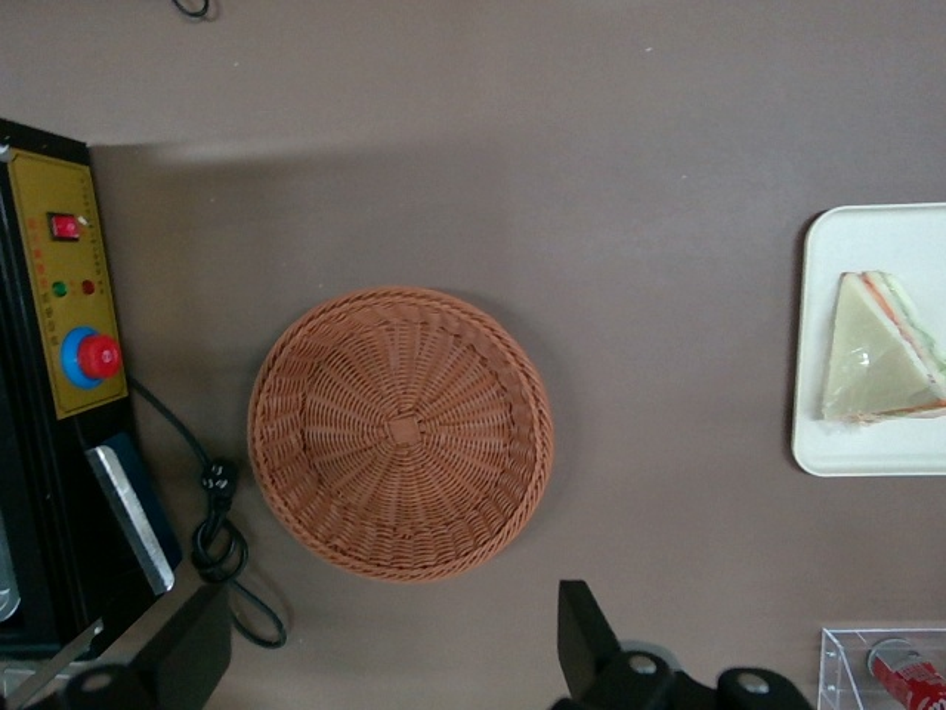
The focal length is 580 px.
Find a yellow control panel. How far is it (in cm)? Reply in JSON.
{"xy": [73, 305], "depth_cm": 52.5}
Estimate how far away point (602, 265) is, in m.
0.561
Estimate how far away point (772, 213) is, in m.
0.544
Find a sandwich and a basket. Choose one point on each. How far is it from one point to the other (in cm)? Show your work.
Sandwich: pixel (878, 349), depth ≈ 55.4 cm
Basket: pixel (401, 431), depth ≈ 59.0 cm
Difference in the image plane ≈ 47.6 cm
Depth difference = 59.0 - 55.4 = 3.6 cm
Straight-line distance = √(difference in the image plane² + depth difference²) = √(47.6² + 3.6²) = 47.7 cm
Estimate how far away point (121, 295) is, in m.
0.593
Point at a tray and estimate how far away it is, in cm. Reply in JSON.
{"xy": [827, 428], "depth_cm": 57.2}
